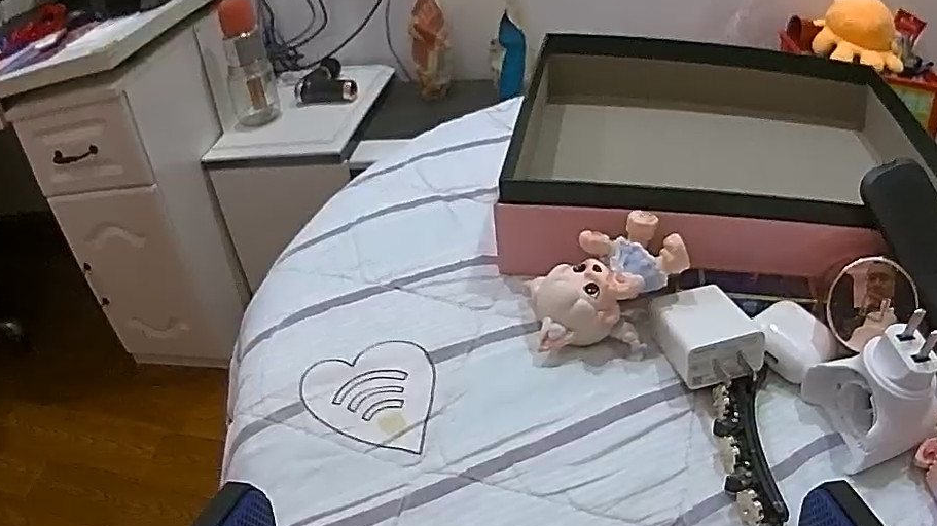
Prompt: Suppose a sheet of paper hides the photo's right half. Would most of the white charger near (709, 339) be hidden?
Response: Yes.

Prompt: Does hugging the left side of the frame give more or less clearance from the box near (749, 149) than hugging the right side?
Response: More.

